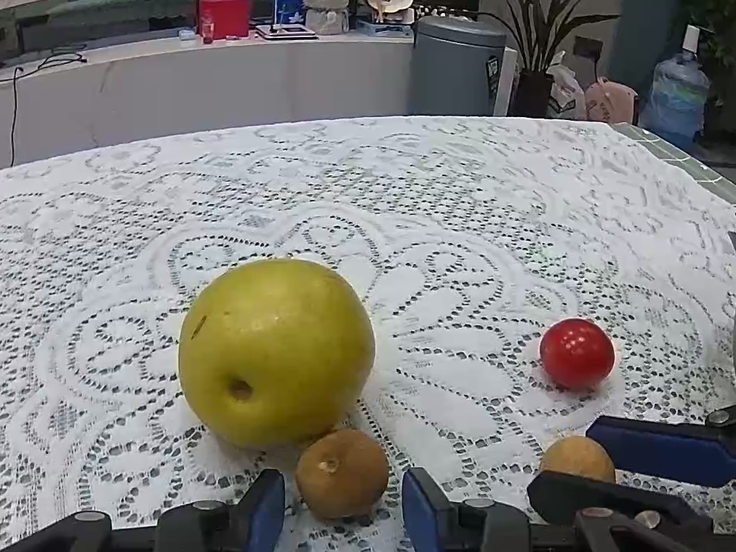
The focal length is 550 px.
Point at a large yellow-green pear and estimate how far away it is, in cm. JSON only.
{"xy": [277, 351], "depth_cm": 14.7}
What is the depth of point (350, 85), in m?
1.407
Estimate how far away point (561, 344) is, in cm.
20.3
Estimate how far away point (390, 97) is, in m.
1.470
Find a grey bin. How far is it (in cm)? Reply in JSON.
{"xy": [457, 64], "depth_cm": 126.2}
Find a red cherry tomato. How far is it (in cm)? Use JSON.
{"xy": [577, 353], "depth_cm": 20.0}
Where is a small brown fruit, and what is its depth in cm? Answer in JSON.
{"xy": [342, 475], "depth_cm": 15.0}
